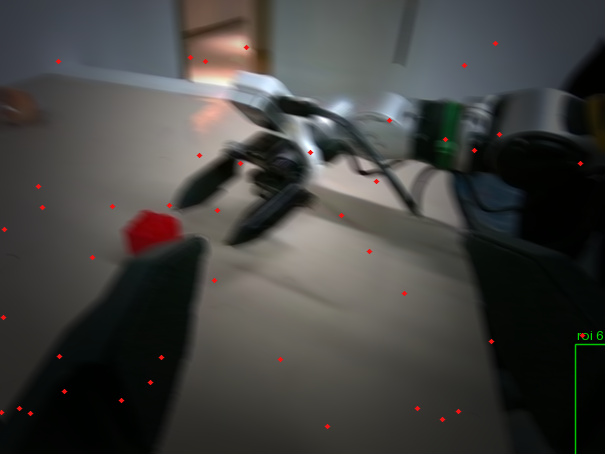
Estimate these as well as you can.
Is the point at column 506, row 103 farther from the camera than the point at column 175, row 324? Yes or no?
yes
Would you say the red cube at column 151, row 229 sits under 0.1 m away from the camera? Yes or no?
no
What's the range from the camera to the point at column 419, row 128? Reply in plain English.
That's 0.332 m.
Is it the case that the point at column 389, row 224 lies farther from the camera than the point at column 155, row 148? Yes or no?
no
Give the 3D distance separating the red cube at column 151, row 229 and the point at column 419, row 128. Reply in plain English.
0.242 m
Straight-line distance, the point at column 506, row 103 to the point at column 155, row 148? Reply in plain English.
Estimated: 0.412 m.
